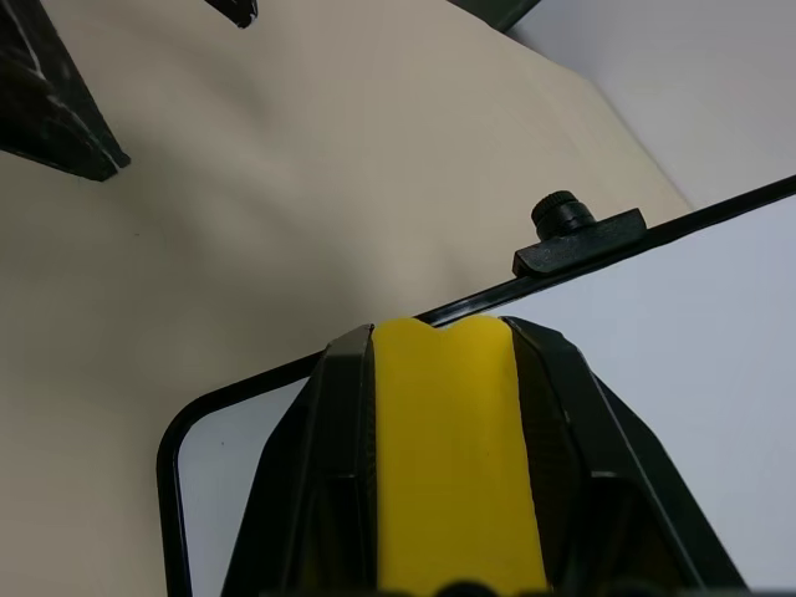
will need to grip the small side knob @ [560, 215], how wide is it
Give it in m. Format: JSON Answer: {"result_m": 0.013}
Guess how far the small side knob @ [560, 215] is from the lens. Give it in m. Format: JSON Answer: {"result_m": 0.128}
